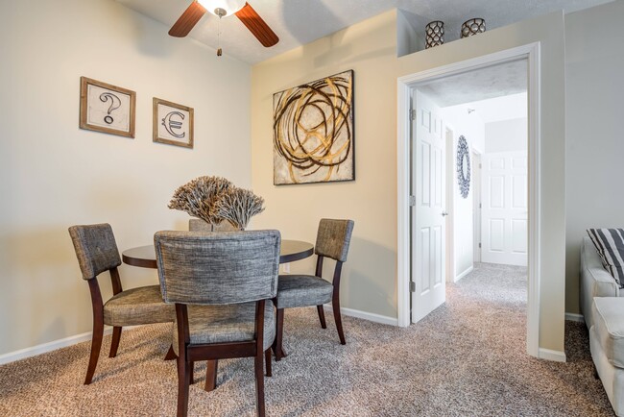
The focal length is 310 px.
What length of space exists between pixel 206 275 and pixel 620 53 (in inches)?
133

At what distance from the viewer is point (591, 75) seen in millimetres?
2484

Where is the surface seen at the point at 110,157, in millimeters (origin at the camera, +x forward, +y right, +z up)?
(2369, -1552, 396)

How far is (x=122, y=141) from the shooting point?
2.44m

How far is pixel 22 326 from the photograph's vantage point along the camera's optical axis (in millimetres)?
1965

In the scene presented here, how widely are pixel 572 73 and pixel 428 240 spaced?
5.93ft

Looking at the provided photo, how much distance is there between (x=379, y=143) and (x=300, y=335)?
1668 millimetres

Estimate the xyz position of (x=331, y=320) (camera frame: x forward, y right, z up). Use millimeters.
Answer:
(2615, 168, -953)

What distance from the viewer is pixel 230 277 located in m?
1.18

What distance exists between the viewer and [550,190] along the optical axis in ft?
6.24

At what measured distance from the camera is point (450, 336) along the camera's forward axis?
7.43 ft

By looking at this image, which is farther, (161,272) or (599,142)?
(599,142)

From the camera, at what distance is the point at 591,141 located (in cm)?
248

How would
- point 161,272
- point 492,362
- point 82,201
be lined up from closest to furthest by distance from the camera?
1. point 161,272
2. point 492,362
3. point 82,201

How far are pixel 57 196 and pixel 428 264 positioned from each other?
2933 mm

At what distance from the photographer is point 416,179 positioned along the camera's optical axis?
2555 mm

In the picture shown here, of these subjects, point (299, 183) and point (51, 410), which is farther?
point (299, 183)

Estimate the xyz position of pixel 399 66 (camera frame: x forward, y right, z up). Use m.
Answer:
(2.48, 0.71, 1.14)

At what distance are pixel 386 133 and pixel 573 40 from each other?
1.71m

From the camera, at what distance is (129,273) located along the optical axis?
8.18 feet

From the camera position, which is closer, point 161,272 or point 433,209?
point 161,272

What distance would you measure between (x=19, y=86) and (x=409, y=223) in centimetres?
288

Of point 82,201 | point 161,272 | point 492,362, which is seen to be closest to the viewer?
point 161,272
